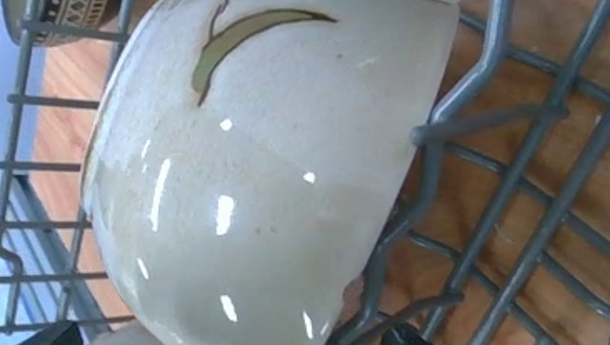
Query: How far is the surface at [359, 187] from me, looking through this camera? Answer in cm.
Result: 13.4cm.
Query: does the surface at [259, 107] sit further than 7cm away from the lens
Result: Yes
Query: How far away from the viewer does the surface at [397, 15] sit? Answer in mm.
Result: About 144mm from the camera.
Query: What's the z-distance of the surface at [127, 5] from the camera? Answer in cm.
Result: Maybe 35.3cm.
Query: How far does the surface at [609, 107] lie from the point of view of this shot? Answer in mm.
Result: It's 173mm away.
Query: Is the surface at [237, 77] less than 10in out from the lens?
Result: Yes
